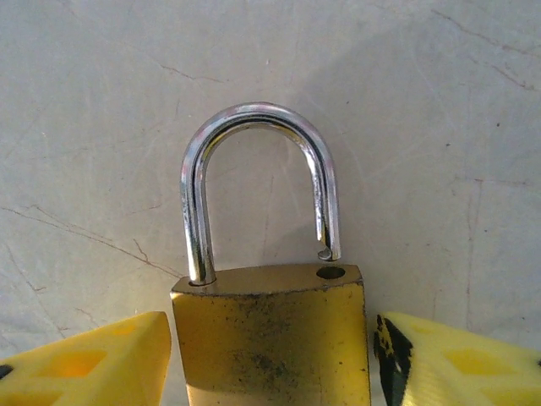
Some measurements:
1. The padlock seen at (270, 339): nearer than 0.028 m to the end effector's fingertips?
Yep.
